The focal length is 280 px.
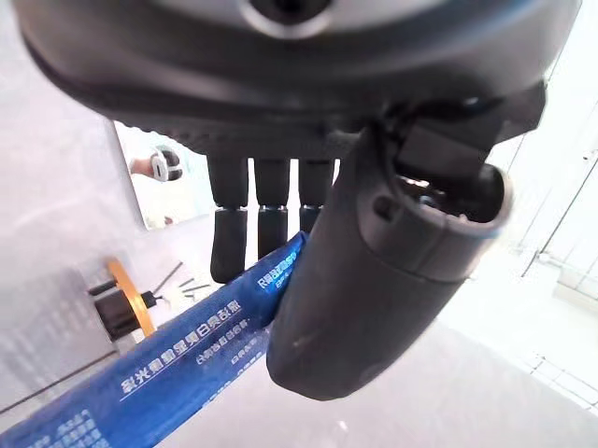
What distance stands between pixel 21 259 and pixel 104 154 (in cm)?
18.7

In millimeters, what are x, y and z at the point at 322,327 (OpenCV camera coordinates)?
(6, 24, 71)

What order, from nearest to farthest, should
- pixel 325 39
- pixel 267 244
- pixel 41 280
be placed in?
pixel 325 39 < pixel 267 244 < pixel 41 280

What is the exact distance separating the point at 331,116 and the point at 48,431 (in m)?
0.094

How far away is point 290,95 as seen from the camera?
0.142 feet

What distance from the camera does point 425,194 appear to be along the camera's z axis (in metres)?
0.054

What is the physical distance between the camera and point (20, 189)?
0.373m

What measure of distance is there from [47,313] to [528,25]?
0.603m

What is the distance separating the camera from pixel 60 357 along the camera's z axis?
18.69 inches

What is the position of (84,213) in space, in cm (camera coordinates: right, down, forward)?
(-33.2, -3.1, 43.9)

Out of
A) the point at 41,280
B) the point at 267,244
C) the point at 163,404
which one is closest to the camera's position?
the point at 163,404

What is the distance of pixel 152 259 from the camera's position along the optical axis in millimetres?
544

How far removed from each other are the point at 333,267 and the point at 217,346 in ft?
0.154

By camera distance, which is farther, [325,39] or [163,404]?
[163,404]

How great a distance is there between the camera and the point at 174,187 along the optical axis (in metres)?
0.527

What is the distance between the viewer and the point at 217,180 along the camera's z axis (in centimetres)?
13.3

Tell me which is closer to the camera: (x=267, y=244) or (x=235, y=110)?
(x=235, y=110)

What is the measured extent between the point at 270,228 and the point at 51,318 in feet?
1.635

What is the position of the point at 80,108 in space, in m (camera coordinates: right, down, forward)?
(-0.310, -0.177, 0.402)

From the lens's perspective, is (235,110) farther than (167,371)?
No

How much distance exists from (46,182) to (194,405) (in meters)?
0.466

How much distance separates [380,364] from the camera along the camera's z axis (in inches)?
2.74

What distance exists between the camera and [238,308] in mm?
93
